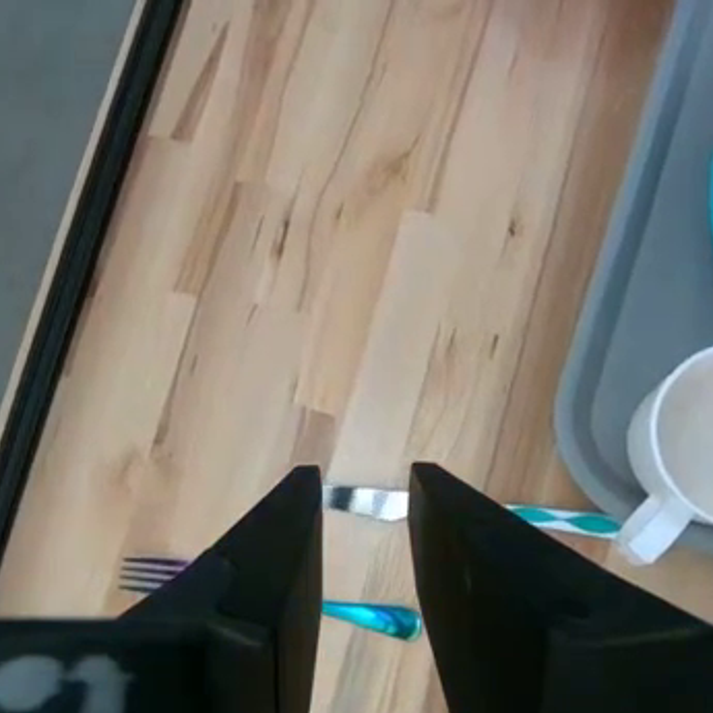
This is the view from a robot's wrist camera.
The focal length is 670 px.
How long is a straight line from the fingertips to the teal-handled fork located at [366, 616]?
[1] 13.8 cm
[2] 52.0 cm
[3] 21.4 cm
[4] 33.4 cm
4
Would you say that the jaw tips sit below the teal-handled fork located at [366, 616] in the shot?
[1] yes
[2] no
2
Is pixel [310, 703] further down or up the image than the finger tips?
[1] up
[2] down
2
